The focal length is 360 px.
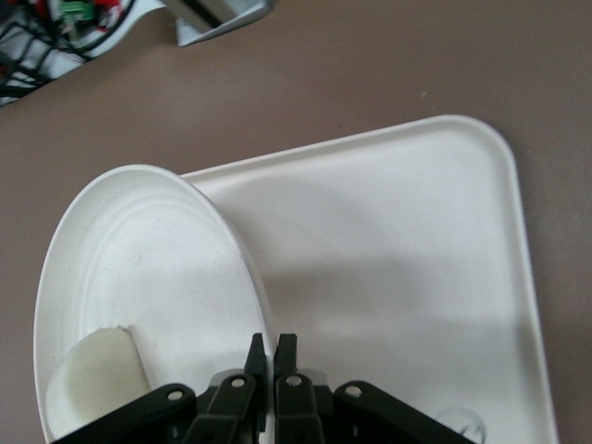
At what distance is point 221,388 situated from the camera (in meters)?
0.115

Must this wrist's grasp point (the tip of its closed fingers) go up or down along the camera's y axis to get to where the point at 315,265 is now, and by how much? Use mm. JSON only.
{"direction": "up", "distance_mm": 33}

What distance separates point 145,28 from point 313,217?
23.3cm

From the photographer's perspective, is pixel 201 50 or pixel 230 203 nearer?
pixel 230 203

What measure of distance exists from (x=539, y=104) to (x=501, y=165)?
3.7 cm

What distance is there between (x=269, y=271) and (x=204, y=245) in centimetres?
6.6

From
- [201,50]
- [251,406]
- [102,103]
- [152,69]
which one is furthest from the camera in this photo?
[102,103]

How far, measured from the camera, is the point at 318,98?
0.237m

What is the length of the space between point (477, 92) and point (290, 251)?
0.144 meters

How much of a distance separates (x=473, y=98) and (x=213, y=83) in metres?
0.184

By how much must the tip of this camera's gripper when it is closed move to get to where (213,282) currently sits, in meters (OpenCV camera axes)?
(-0.033, -0.029, 0.021)

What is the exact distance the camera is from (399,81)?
8.49 inches

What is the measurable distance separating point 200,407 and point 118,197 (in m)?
0.134

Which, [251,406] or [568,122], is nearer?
[251,406]

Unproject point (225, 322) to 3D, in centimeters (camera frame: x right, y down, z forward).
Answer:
(-3.7, 5.0, 18.2)

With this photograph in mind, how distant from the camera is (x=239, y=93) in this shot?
0.264 meters

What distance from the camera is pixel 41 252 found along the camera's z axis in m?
0.351

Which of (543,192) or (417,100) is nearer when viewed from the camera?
(543,192)

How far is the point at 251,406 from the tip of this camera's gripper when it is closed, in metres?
0.058

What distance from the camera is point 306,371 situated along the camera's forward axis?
0.653 ft

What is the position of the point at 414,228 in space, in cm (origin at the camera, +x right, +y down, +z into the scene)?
(6.6, 0.3, 20.3)

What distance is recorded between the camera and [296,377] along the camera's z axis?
119 millimetres

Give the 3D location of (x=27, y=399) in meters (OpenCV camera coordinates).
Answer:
(-0.264, 0.171, 0.346)

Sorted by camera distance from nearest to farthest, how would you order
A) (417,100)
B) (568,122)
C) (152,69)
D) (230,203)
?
(568,122)
(417,100)
(230,203)
(152,69)

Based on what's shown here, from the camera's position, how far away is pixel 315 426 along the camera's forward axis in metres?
0.088

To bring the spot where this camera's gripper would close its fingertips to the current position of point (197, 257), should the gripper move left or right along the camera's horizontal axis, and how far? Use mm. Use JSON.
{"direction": "left", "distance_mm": 42}

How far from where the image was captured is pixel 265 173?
24.7cm
